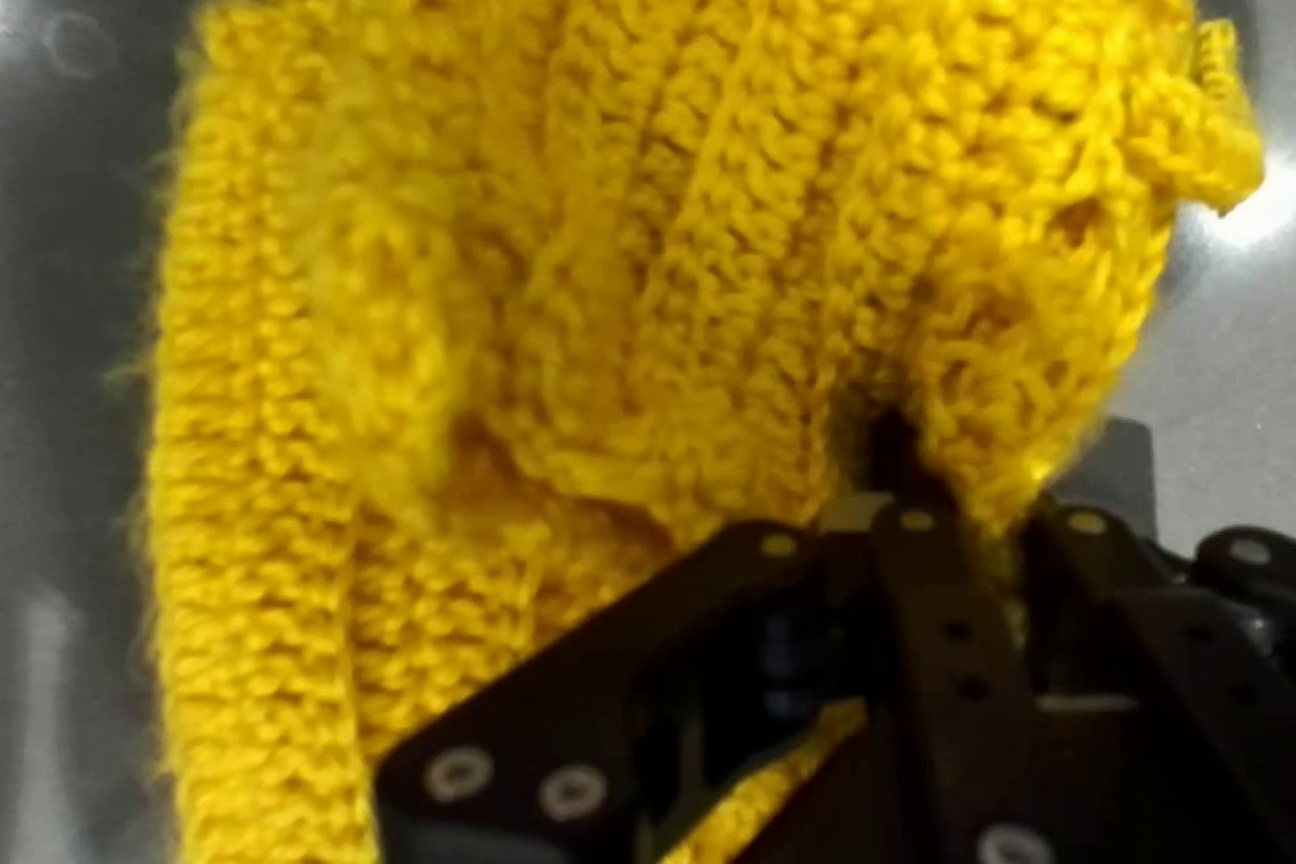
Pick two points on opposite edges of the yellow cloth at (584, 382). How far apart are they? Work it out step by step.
Actual size ≈ 14.6 cm
Edges: (155, 382), (1112, 382)
Apparent size = 1112 - 155 = 957 px
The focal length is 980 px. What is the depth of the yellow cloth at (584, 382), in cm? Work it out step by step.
Depth = focal length * actual size / apparent size = 980 * 14.6 / 957 = 15.0 cm
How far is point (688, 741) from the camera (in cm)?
10.2
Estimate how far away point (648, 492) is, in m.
0.152
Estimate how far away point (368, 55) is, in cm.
14.3
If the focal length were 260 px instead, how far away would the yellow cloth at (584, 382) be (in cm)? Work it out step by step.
Depth = focal length * actual size / apparent size = 260 * 14.6 / 957 = 4.0 cm
